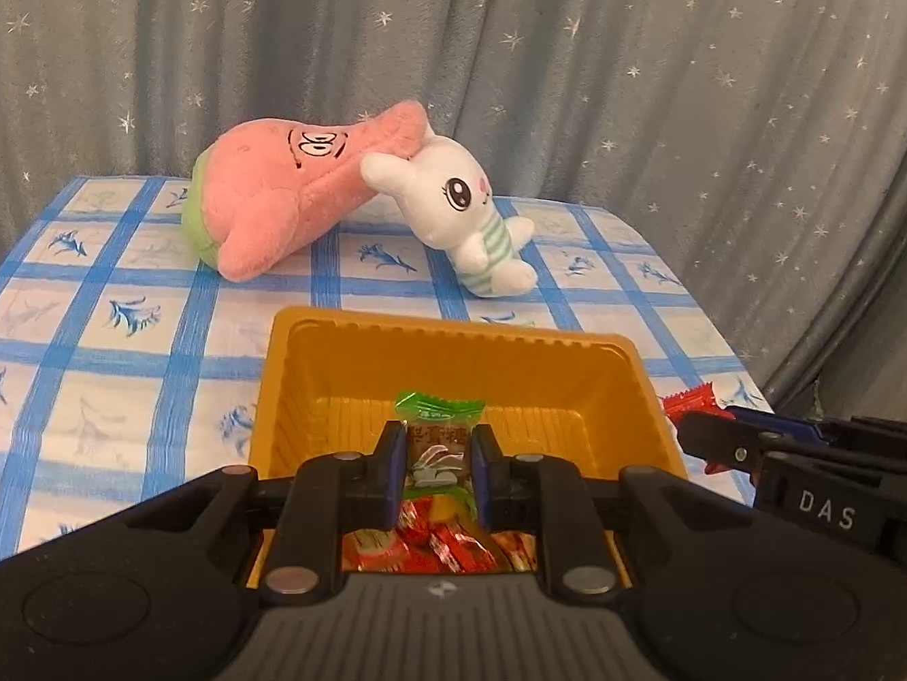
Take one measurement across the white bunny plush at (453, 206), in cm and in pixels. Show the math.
True span ≈ 15.9 cm
Endpoints: (409, 159), (531, 288)
Span in the image = sqrt((531 - 409)^2 + (288 - 159)^2) = 178 px
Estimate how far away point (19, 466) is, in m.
0.249
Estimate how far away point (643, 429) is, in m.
0.334
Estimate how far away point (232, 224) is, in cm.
38.3
